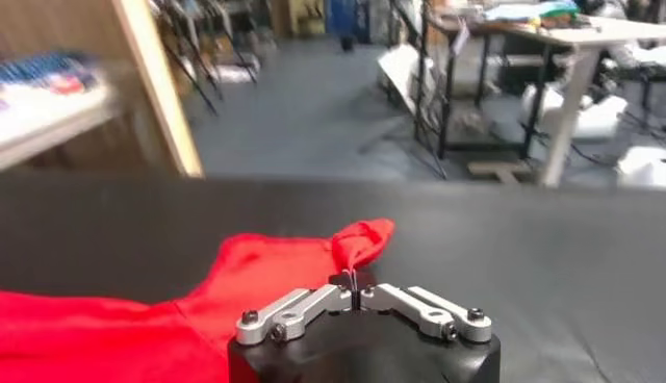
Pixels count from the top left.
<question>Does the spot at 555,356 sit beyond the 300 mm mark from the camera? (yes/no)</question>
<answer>no</answer>
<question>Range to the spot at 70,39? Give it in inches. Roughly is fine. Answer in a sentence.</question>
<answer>In camera coordinates, the spot at 70,39 has a depth of 44 in.</answer>
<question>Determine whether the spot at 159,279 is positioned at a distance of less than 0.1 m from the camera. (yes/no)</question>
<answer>no</answer>
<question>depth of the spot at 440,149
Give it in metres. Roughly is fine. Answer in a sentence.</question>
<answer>The spot at 440,149 sits 2.05 m from the camera.</answer>
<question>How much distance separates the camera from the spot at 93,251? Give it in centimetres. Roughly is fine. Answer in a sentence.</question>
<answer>The estimated depth of the spot at 93,251 from the camera is 30 cm.</answer>
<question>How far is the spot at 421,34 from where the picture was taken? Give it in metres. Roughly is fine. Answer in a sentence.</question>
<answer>The spot at 421,34 lies at roughly 1.85 m from the camera.</answer>
